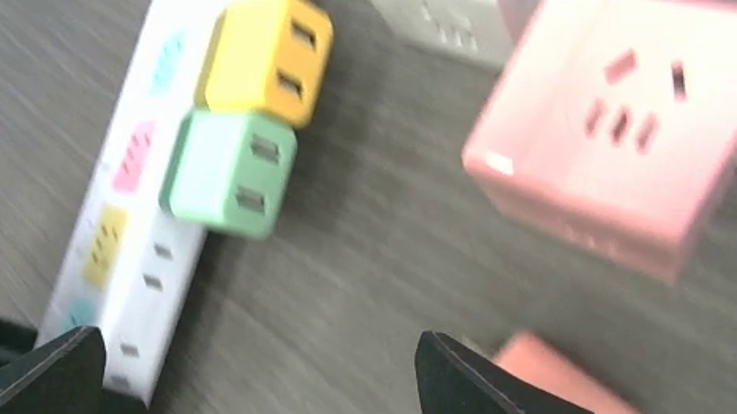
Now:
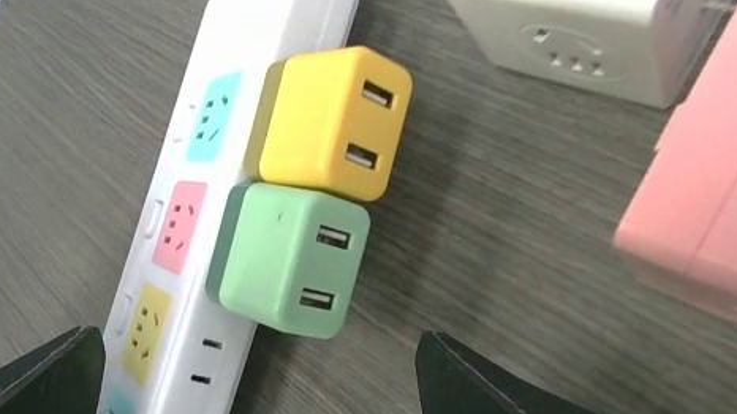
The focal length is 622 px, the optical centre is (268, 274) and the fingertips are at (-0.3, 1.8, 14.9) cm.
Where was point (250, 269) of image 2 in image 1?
[197, 181]
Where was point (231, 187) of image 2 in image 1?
[182, 118]
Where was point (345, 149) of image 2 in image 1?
[277, 76]
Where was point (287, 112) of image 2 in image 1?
[229, 50]
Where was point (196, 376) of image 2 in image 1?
[149, 278]
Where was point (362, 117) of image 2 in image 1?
[291, 52]
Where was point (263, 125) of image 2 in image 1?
[209, 63]
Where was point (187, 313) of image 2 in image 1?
[142, 225]
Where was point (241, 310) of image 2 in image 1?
[188, 216]
